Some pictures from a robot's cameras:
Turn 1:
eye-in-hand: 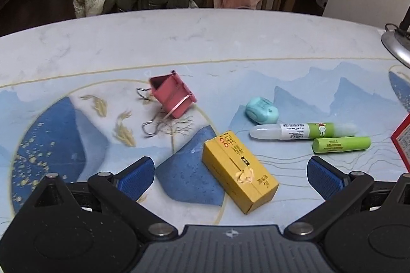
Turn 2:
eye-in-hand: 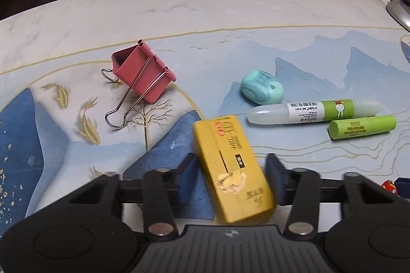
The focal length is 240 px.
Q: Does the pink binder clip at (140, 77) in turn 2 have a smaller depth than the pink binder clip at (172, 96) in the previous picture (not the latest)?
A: Yes
